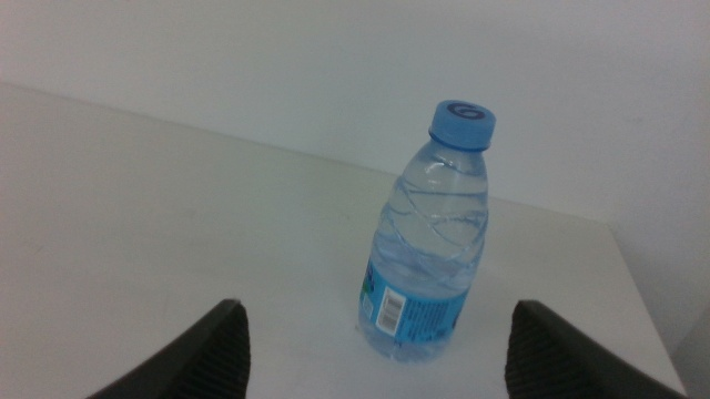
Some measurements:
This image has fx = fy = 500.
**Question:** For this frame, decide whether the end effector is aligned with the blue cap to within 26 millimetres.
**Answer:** No

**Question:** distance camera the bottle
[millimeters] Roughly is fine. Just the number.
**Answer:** 267

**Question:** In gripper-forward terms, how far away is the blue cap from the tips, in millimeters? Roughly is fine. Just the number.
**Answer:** 137

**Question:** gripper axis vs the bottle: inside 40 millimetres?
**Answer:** No

